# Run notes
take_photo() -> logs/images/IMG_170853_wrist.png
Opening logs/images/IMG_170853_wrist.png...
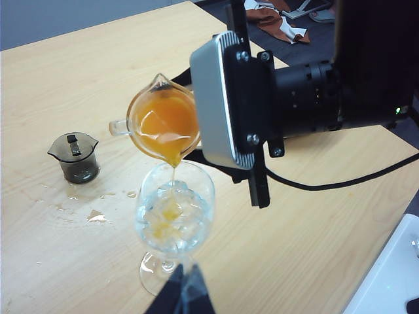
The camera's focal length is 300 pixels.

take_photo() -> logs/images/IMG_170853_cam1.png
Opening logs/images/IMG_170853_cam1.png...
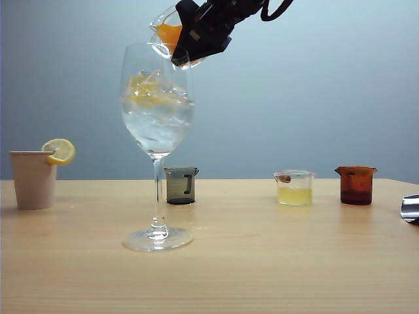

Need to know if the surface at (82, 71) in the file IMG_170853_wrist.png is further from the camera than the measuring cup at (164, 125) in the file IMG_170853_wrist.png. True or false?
true
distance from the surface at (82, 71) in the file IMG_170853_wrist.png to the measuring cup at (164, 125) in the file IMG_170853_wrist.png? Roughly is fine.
20 in
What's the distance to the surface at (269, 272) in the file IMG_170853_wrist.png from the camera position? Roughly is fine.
17 in
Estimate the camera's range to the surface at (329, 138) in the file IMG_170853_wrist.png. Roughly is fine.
25 in
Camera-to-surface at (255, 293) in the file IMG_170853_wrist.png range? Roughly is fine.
16 in
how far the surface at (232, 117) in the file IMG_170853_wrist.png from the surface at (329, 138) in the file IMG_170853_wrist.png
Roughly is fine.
21 in
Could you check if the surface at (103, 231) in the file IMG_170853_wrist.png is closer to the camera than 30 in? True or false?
true
